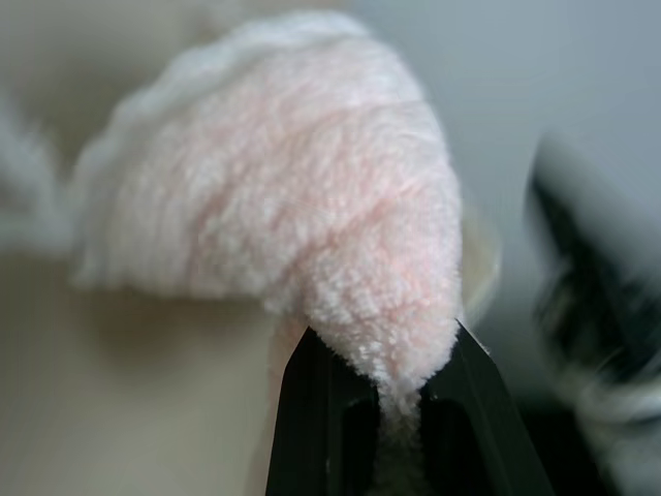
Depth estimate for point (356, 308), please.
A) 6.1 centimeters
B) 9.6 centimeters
A) 6.1 centimeters
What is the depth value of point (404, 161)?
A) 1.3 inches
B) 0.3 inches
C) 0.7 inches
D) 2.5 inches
D) 2.5 inches
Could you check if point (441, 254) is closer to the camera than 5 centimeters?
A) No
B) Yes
A) No
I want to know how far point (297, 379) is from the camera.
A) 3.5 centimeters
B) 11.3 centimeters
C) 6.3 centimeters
C) 6.3 centimeters
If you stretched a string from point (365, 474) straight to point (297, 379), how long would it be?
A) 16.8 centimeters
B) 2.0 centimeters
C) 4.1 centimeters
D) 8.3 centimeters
B) 2.0 centimeters
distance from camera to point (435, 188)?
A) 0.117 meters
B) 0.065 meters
B) 0.065 meters
